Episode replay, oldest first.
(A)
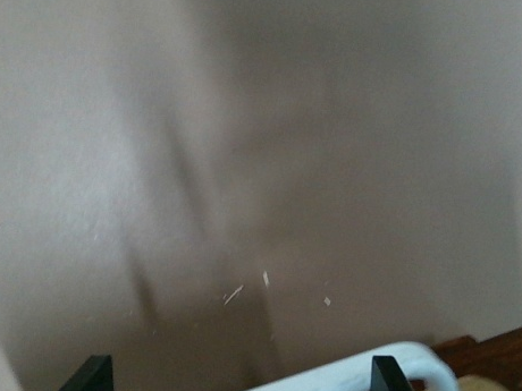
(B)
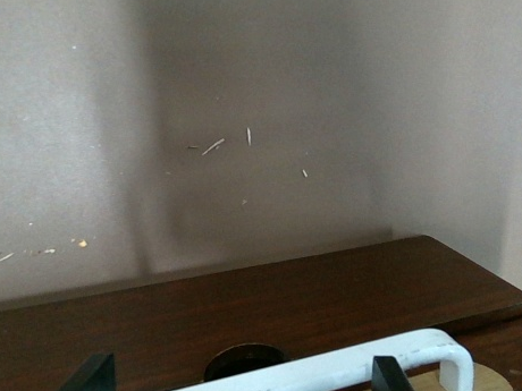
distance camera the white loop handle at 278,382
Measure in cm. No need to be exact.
approximately 15 centimetres
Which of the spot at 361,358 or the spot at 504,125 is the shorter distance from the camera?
the spot at 361,358
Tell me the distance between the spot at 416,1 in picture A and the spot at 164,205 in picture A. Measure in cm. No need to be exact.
approximately 20 centimetres
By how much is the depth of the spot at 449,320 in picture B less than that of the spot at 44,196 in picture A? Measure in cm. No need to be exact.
4 centimetres
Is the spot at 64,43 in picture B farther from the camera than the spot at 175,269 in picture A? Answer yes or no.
no
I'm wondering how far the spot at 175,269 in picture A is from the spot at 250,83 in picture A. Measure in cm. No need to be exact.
approximately 13 centimetres
